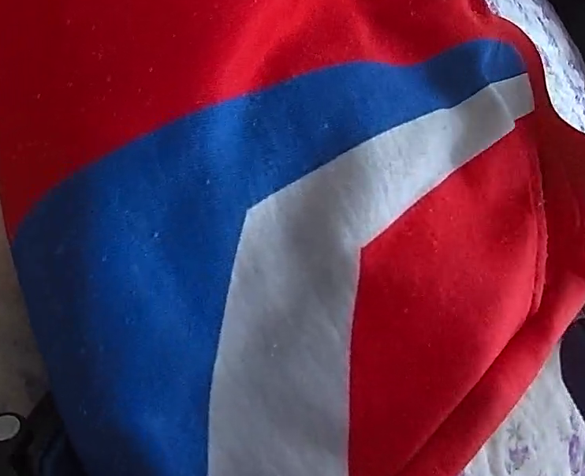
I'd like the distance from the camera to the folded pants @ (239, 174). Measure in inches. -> around 3.6 in
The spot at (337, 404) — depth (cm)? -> around 8.9 cm
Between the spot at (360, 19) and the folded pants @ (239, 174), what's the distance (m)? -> around 0.070 m
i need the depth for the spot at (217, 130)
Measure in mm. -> around 91 mm
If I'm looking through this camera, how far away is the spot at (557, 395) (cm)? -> around 18.2 cm
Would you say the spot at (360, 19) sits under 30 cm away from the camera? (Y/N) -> Y
